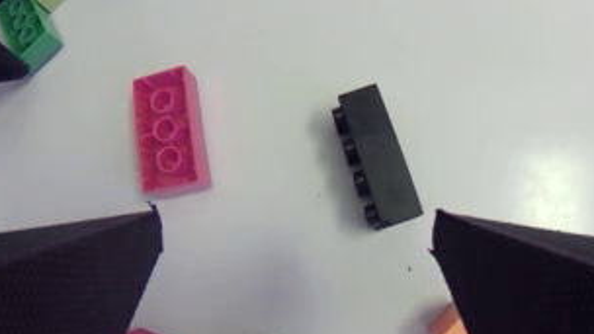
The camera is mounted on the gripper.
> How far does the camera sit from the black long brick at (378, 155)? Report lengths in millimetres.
191 mm
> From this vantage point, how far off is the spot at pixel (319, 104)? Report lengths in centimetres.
23.1 cm
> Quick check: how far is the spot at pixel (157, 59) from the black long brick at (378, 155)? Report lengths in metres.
0.145 m
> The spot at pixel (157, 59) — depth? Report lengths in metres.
0.251 m
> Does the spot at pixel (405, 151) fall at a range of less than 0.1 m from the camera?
No
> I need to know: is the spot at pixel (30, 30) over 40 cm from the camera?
No
